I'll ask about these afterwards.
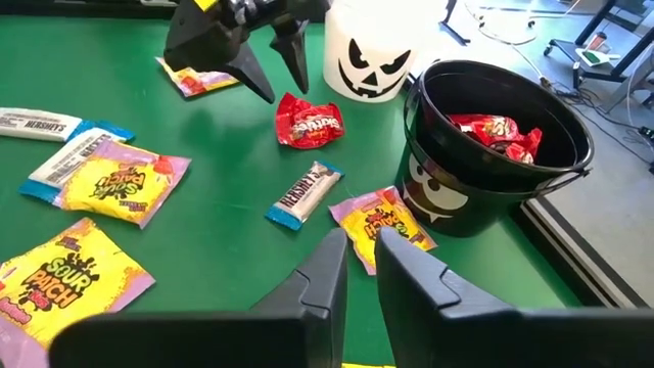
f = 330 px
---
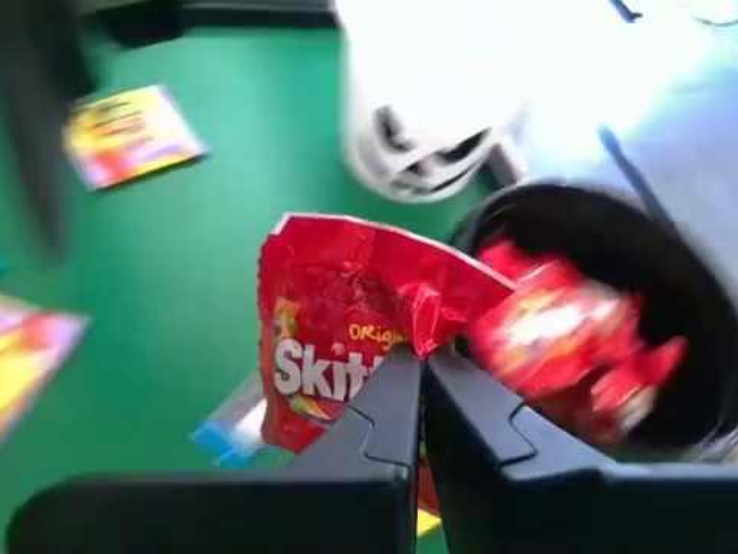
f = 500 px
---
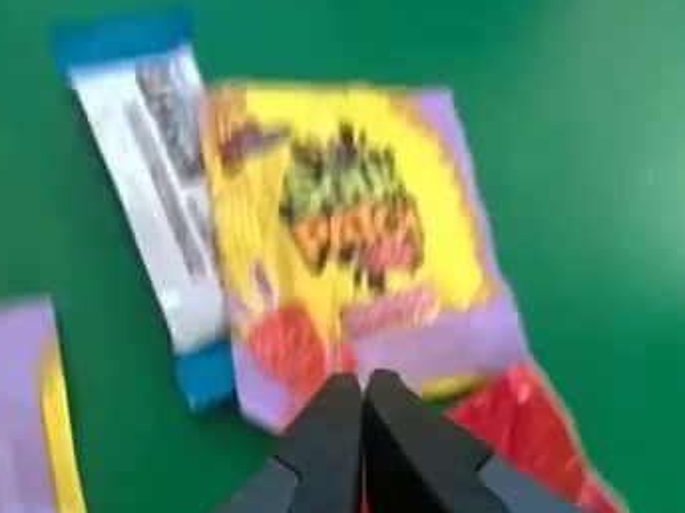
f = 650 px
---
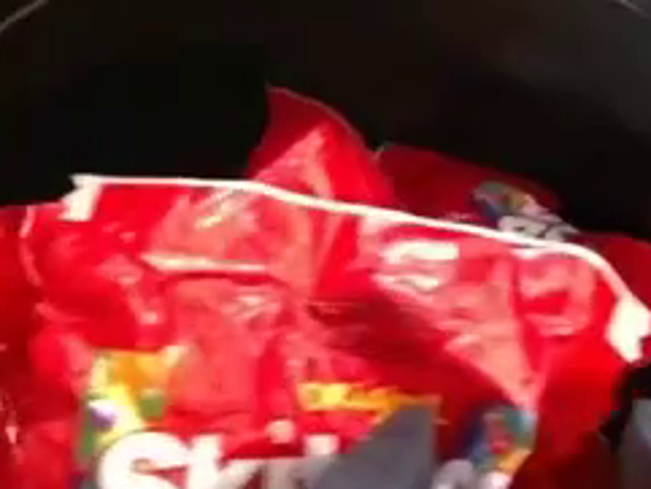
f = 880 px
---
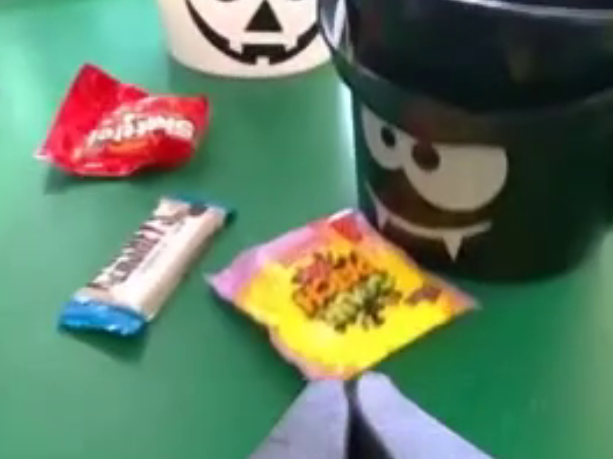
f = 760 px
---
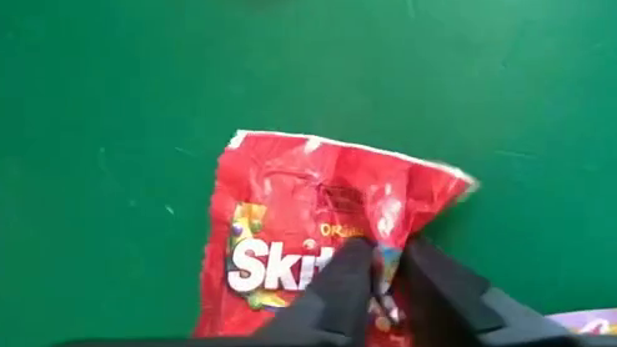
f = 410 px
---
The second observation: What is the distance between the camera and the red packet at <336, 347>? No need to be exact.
The camera is 12cm from the red packet at <336, 347>.
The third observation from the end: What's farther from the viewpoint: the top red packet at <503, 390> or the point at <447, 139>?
The point at <447, 139>, by depth.
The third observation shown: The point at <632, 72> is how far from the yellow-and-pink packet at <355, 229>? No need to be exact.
About 12cm, straight-line.
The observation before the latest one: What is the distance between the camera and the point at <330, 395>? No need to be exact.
10cm.
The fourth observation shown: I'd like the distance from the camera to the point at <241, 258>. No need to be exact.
Somewhere near 11cm.
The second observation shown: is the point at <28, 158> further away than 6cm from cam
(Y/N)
Y
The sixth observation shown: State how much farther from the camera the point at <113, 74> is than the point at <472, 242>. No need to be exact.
4cm, approximately.
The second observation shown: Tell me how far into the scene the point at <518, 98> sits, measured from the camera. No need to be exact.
Around 31cm.
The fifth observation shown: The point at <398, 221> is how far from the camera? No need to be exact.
Somewhere near 31cm.
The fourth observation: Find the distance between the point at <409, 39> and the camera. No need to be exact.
Estimated at 14cm.
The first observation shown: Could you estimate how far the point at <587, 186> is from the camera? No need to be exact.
That's 190cm.
